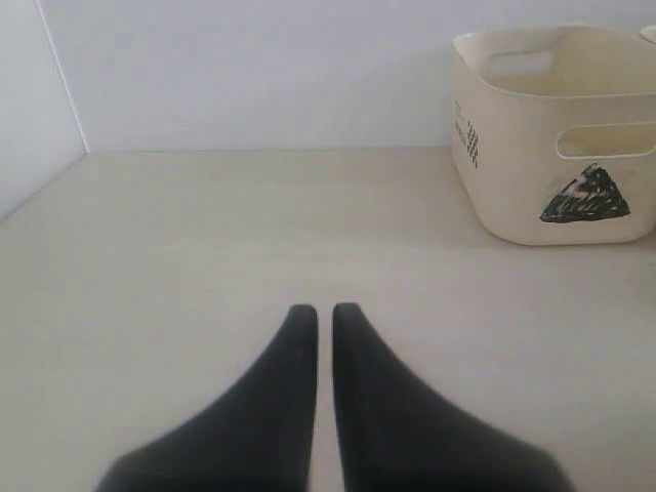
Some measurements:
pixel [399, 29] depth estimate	0.585 meters.
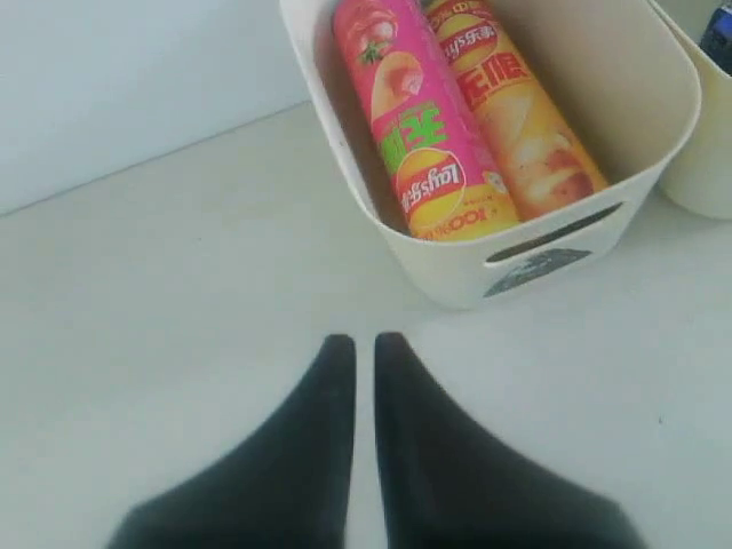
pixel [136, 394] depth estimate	0.430 meters.
